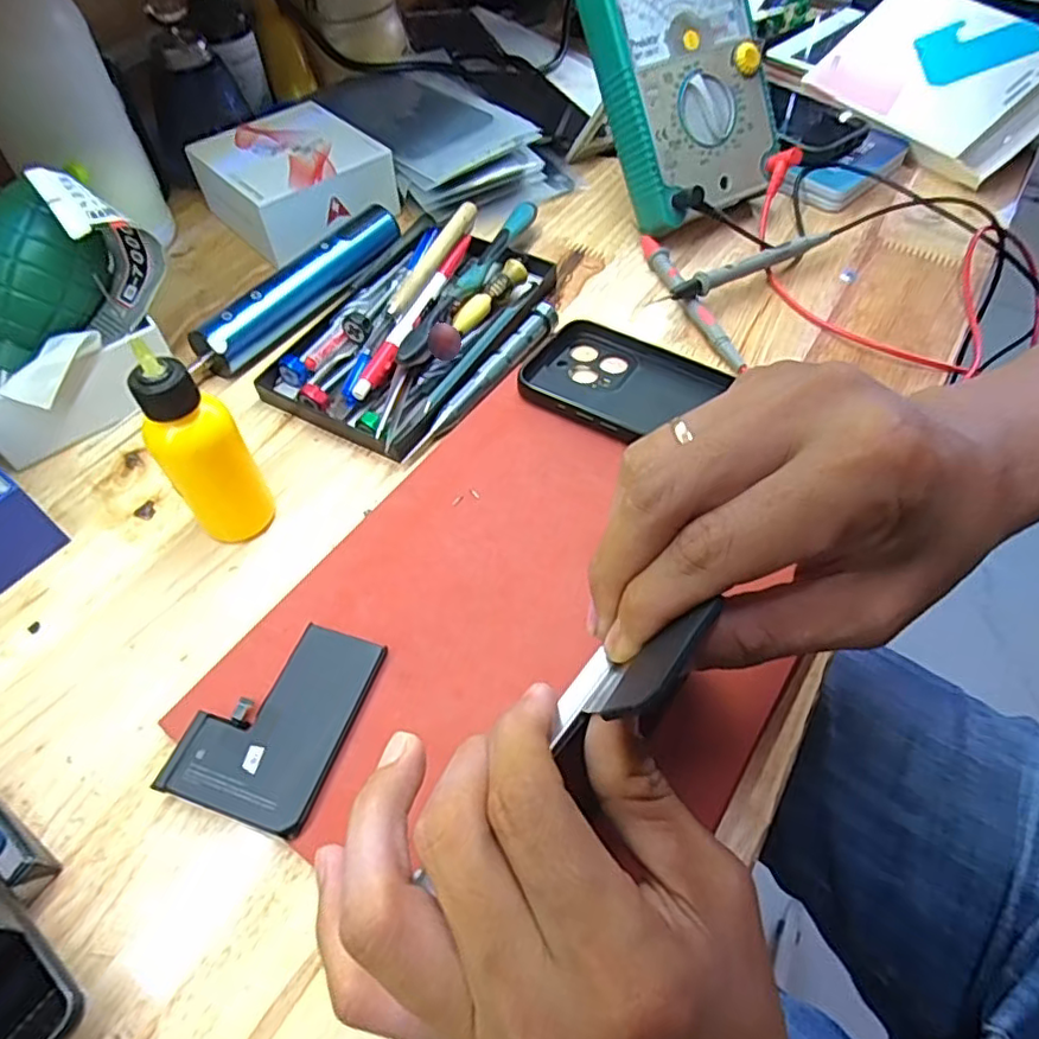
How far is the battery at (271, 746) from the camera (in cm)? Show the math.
Edge pixels: (315, 624), (223, 816)
Real size ~ 8.2 cm
Apparent size = sqrt((315 - 223)**2 + (816 - 624)**2) = 213 px
Focal length ~ 680 px
Depth = focal length * real size / apparent size = 680 * 8.2 / 213 = 26.2 cm
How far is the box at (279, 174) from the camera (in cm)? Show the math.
Edge pixels: (216, 217), (384, 144)
Real size ~ 12.5 cm
Apparent size = sqrt((384 - 216)**2 + (217 - 144)**2) = 183 px
Depth = focal length * real size / apparent size = 680 * 12.5 / 183 = 46.4 cm
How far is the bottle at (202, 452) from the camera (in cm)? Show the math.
Edge pixels: (132, 338), (264, 531)
Real size ~ 9.9 cm
Apparent size = sqrt((264 - 132)**2 + (531 - 338)**2) = 234 px
Depth = focal length * real size / apparent size = 680 * 9.9 / 234 = 28.8 cm
